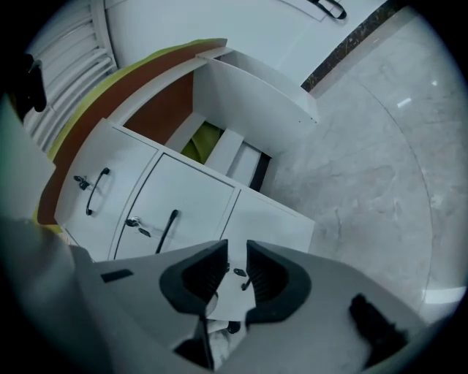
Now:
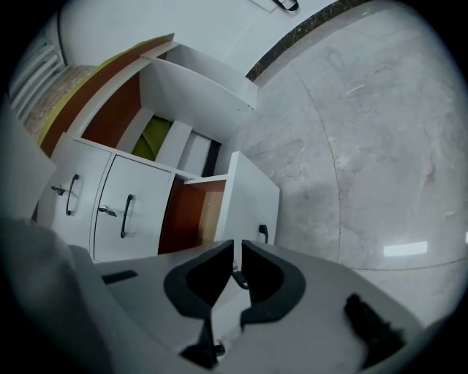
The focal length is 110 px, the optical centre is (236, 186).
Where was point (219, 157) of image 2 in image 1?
[269, 172]
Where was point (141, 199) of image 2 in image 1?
[189, 217]
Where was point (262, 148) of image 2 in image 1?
[338, 170]
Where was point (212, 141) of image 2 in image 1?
[262, 154]
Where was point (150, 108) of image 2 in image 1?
[201, 113]
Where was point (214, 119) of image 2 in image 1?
[270, 131]
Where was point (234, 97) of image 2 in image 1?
[297, 107]
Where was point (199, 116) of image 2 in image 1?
[253, 126]
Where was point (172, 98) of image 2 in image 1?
[226, 105]
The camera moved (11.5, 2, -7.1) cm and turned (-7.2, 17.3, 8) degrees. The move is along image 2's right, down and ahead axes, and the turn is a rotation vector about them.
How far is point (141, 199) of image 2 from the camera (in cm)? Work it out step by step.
Match in image 1: (189, 217)
Lens distortion: too large to triangulate
Depth ≈ 24.2 cm
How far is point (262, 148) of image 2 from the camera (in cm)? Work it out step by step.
Match in image 1: (338, 170)
Lens distortion: too large to triangulate
Depth ≈ 42.7 cm
